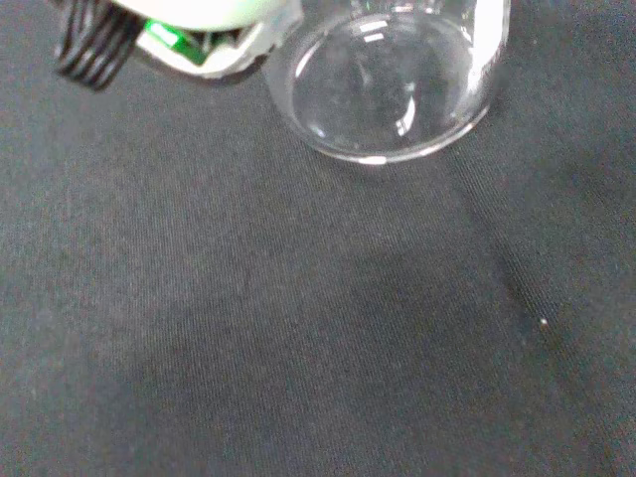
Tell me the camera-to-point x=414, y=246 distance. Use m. 0.181 meters
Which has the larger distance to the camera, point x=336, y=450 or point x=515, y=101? Point x=515, y=101
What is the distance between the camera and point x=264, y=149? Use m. 0.207 meters
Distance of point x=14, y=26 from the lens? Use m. 0.263 meters
